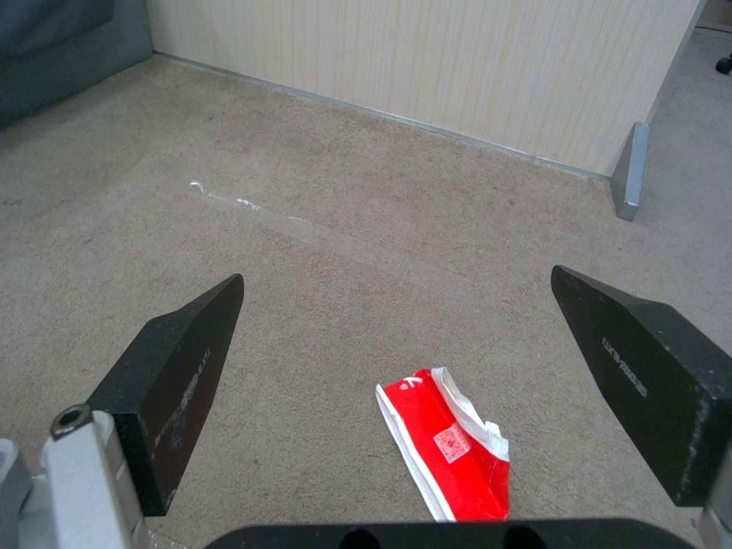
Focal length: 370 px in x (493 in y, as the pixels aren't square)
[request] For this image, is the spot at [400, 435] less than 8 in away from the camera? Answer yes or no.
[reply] No
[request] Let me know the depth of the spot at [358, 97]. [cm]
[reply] Somewhere near 96.6 cm.
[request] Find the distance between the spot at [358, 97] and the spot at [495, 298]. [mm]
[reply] roughly 575 mm
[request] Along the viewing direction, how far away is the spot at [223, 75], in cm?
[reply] 100.1 cm from the camera.
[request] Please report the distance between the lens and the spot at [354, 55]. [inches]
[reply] Roughly 36.1 in.
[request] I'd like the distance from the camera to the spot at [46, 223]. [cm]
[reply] The spot at [46, 223] sits about 57.4 cm away.
